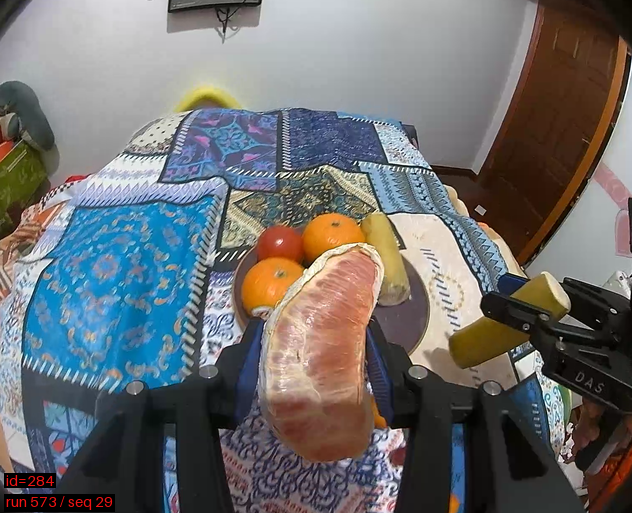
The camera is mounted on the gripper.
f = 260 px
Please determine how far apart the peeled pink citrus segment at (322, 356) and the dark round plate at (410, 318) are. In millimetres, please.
164 mm
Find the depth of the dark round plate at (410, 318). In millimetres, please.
229 mm
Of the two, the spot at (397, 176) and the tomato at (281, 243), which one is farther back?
The spot at (397, 176)
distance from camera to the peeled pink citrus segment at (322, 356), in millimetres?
92 mm
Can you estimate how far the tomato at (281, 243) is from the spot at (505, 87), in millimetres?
2243 mm
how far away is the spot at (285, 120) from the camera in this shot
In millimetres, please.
497 mm
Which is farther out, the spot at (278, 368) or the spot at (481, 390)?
The spot at (278, 368)
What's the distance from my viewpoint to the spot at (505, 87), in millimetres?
1258 mm
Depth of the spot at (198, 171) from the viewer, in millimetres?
338 mm
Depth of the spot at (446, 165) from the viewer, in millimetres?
1779 mm
